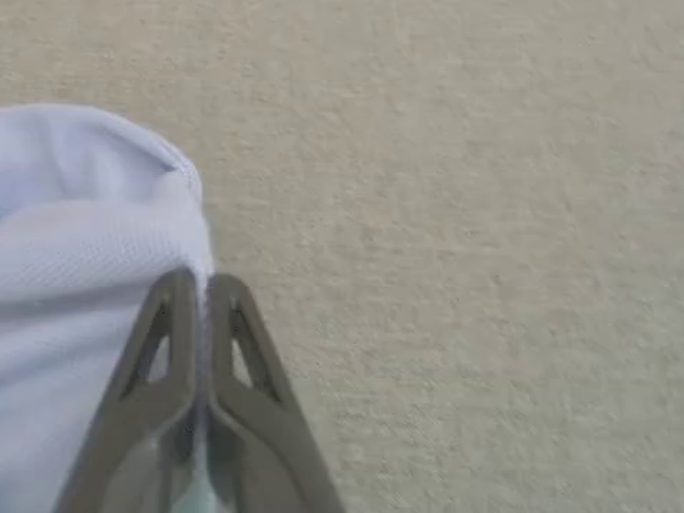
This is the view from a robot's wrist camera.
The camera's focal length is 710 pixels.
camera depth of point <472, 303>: 8.7 inches.
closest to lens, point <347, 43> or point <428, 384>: Point <428, 384>.
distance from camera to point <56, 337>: 5.2 inches.
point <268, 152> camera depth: 9.5 inches.
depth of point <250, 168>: 9.3 inches.
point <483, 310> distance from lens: 8.7 inches.
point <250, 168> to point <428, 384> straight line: 3.5 inches.
